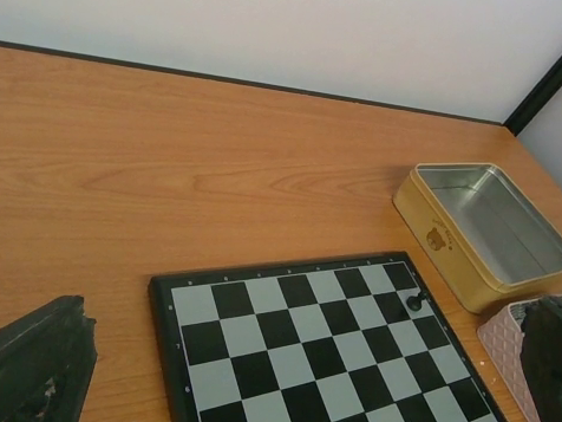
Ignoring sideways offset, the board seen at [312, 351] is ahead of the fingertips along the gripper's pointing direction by 0.21 meters.
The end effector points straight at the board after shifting 0.00 meters to the right and 0.23 meters down.
